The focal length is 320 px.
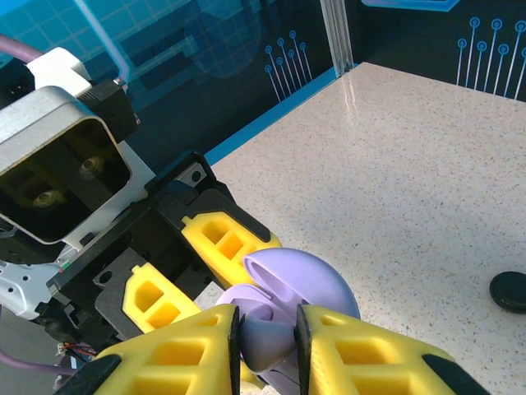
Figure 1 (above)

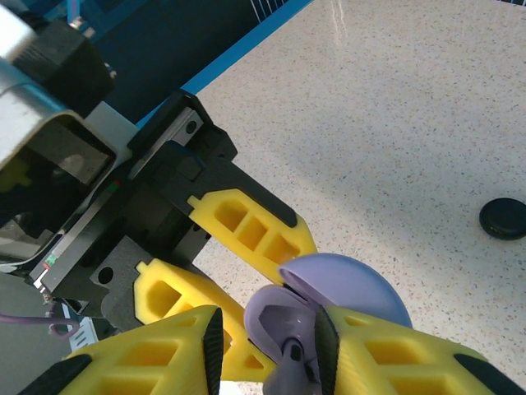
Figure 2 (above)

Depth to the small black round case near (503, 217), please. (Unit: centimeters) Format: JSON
{"answer_cm": 34.8}
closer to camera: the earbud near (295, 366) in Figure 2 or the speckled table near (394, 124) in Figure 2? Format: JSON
{"answer": "earbud"}
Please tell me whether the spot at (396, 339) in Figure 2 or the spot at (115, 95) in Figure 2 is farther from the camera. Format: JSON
{"answer": "spot at (115, 95) in Figure 2"}
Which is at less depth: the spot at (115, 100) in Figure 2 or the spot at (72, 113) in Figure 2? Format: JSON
{"answer": "spot at (72, 113) in Figure 2"}
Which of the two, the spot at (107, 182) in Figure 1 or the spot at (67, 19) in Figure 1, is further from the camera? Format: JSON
{"answer": "spot at (67, 19) in Figure 1"}
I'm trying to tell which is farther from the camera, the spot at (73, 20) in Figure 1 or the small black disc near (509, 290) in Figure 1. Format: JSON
{"answer": "spot at (73, 20) in Figure 1"}
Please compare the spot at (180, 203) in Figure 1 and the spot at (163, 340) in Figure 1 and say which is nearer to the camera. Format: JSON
{"answer": "spot at (163, 340) in Figure 1"}
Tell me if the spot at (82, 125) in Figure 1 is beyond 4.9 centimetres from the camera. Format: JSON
{"answer": true}
